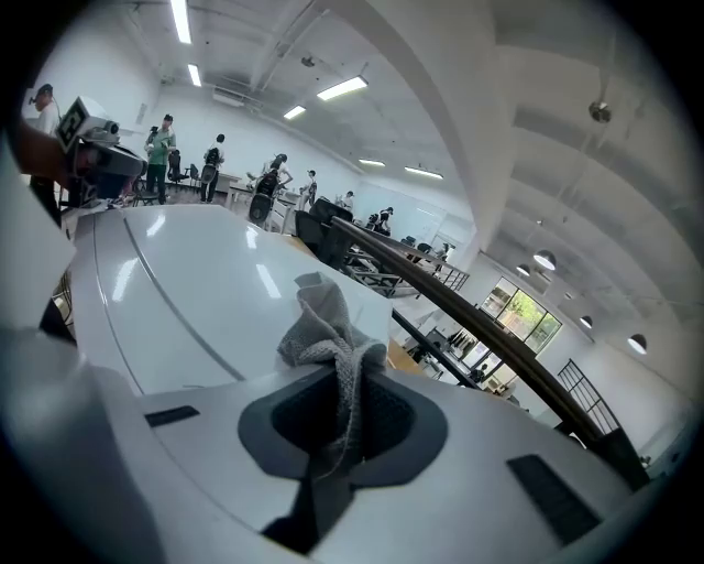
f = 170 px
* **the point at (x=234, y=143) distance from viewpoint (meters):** 3.3
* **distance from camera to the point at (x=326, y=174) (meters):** 5.3
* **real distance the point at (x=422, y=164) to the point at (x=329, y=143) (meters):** 3.1
